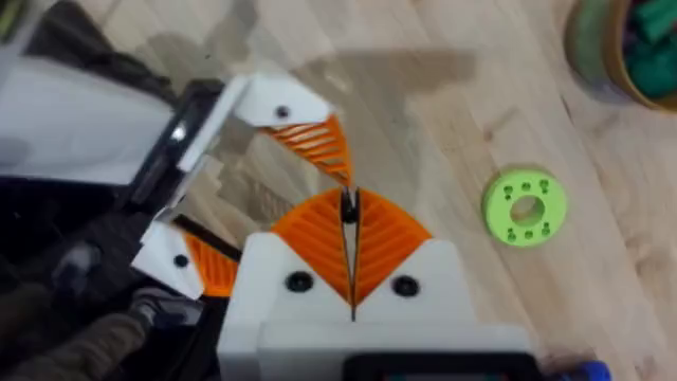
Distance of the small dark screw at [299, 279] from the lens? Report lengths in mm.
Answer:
142 mm
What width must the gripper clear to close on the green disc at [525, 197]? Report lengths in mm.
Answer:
90 mm
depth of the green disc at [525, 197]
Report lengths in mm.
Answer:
443 mm
